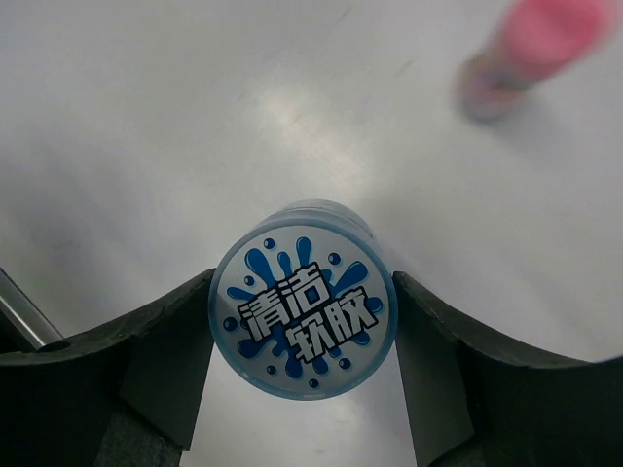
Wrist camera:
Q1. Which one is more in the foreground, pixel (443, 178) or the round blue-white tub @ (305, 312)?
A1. The round blue-white tub @ (305, 312).

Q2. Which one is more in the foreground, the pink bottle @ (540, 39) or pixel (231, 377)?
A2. The pink bottle @ (540, 39).

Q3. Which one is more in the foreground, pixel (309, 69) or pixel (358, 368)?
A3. Pixel (358, 368).

